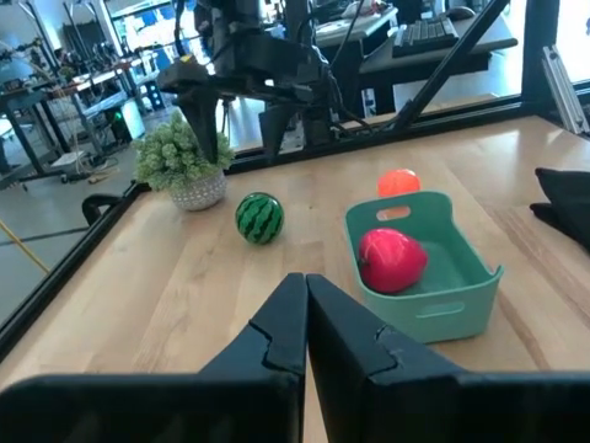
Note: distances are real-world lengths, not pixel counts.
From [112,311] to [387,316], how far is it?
311mm

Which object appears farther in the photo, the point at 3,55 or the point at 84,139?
the point at 84,139

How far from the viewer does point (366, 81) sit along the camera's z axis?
41.81 inches

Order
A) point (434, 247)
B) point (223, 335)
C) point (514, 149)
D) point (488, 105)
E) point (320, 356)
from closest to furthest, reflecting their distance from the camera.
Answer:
point (320, 356) → point (223, 335) → point (434, 247) → point (514, 149) → point (488, 105)

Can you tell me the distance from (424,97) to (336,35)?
18.08 inches

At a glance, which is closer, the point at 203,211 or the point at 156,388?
the point at 156,388

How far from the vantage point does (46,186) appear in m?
3.833

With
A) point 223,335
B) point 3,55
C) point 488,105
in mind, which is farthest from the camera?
point 3,55

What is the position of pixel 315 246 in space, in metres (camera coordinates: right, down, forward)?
(0.023, 0.030, 0.472)

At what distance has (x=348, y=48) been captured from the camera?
1044 millimetres

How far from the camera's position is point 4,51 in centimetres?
338.3

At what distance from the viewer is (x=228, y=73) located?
41.3cm

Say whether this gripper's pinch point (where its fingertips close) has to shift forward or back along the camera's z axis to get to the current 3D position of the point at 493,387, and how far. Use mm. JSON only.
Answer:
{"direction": "back", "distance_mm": 73}

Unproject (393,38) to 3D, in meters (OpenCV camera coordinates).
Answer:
(0.294, -0.546, 1.211)

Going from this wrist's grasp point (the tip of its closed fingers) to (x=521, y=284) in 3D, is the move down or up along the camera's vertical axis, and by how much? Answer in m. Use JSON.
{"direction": "down", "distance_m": 0.035}

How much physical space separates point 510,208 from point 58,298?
552 millimetres

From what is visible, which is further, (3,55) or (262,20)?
(3,55)

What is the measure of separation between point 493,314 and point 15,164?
511.9 cm

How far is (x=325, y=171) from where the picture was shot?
2.166ft

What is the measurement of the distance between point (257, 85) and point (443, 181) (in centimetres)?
28.1

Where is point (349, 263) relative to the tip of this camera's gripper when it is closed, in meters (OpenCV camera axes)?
(0.054, 0.025, 0.320)

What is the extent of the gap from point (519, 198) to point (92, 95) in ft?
15.014

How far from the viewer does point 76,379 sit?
1.35 inches

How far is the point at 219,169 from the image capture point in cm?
59.4

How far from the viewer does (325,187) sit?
23.91 inches

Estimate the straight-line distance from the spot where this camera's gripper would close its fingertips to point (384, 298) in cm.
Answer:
19.1

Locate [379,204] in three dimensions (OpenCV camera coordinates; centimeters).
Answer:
(8.5, -1.7, 41.1)
